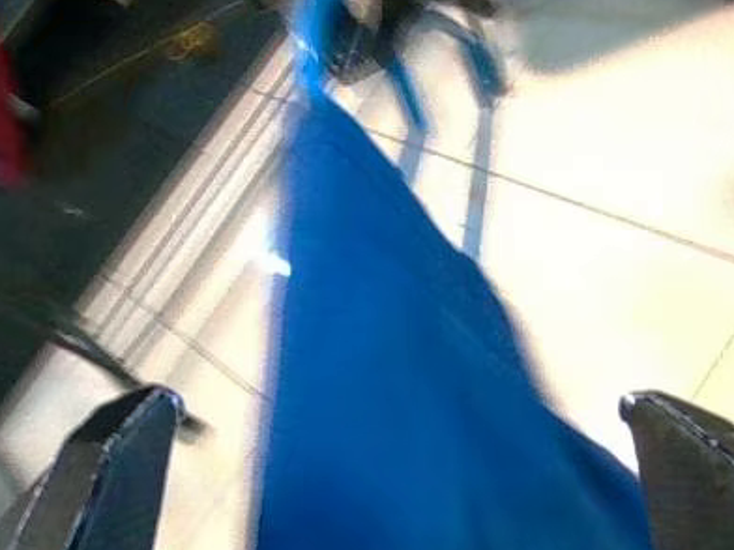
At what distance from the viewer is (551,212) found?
1116 mm

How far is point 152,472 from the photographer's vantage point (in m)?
0.100

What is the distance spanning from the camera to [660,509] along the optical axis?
0.102m

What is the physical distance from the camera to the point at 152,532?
0.101 metres

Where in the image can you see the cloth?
[429,507]

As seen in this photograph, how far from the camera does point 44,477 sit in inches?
3.26

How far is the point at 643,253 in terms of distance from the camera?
3.376 ft
